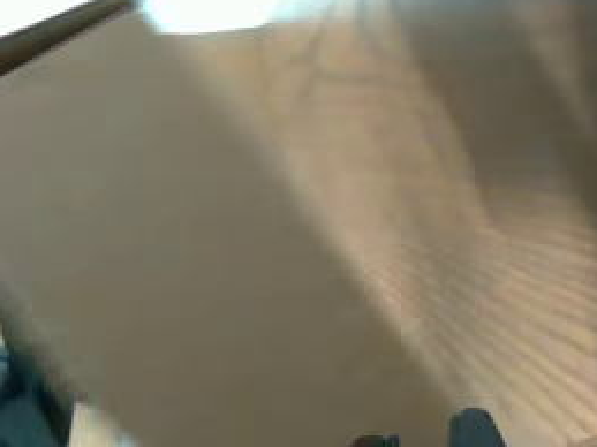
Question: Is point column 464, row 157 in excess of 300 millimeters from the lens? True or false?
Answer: true

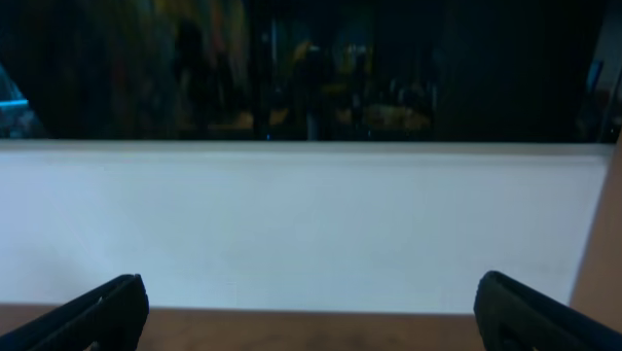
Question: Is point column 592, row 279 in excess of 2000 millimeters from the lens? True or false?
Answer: false

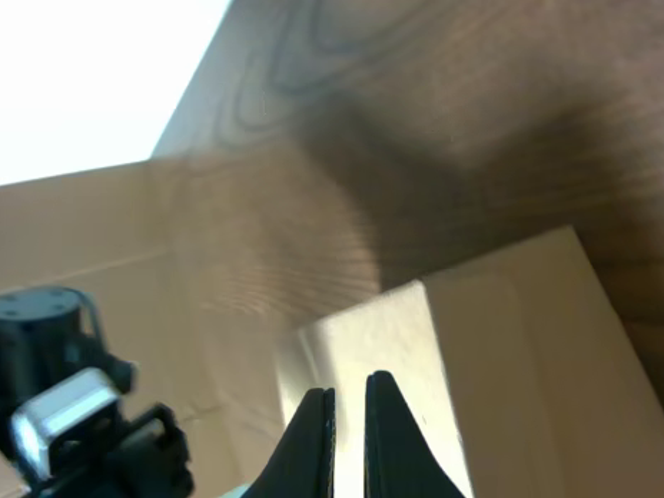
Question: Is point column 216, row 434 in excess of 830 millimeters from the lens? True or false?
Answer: true

